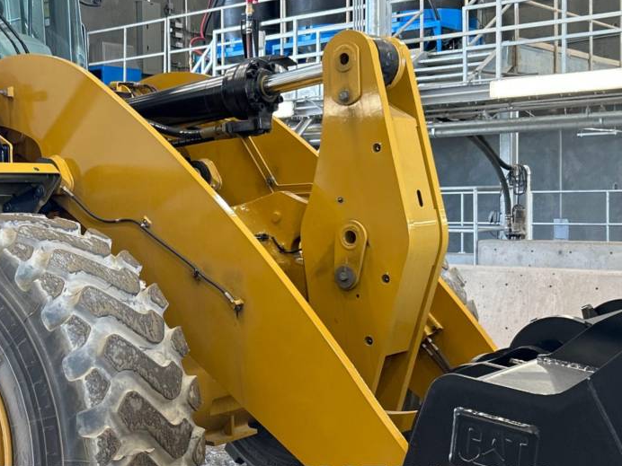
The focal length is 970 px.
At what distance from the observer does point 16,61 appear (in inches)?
138

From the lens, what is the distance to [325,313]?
3.13m

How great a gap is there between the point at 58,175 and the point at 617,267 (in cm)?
560

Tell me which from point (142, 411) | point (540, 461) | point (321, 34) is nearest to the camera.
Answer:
point (540, 461)

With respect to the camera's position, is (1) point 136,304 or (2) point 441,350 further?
(2) point 441,350

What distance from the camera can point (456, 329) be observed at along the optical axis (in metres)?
3.60

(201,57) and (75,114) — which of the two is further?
(201,57)

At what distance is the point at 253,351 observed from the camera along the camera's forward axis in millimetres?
2920

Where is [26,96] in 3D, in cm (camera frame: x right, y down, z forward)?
(-104, -50, 346)

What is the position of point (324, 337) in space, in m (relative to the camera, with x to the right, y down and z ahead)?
(0.03, 0.29, 2.75)

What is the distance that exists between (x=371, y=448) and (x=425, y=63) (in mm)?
8602

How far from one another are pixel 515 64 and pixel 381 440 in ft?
28.4

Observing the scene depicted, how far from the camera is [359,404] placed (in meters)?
2.69

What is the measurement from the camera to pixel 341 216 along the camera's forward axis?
3.04 meters

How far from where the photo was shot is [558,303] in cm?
725

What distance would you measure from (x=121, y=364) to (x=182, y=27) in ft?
44.2

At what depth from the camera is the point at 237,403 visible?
11.1 feet

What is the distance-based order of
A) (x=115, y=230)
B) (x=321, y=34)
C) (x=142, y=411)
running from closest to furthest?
1. (x=142, y=411)
2. (x=115, y=230)
3. (x=321, y=34)

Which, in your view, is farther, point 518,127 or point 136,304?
point 518,127

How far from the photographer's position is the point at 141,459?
2.64 meters

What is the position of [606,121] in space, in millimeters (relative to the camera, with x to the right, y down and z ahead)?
(3509, -1340, 12213)

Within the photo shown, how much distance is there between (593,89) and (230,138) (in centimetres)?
596

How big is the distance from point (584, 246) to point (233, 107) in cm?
526
